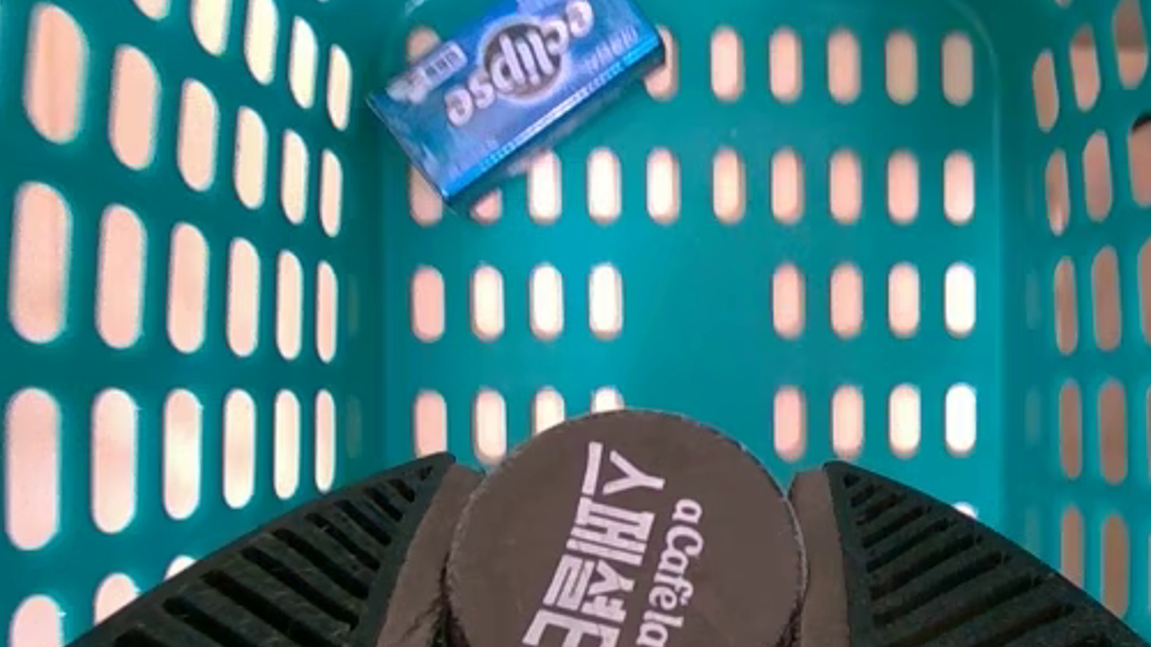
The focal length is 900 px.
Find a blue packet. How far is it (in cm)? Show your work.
Pixel: (519, 77)
Opposite edges: (477, 18), (560, 131)
Span in pixels = √((560 − 477)² + (131 − 18)²) = 140 px
Real span ≈ 3.8 cm
Depth = focal length × real span / span in pixels = 900 × 3.8 / 140 = 24.4 cm
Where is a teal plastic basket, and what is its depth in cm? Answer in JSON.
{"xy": [1014, 196], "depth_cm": 27.3}
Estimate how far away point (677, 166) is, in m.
0.272
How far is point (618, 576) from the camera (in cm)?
9.6
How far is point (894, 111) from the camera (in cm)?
27.6
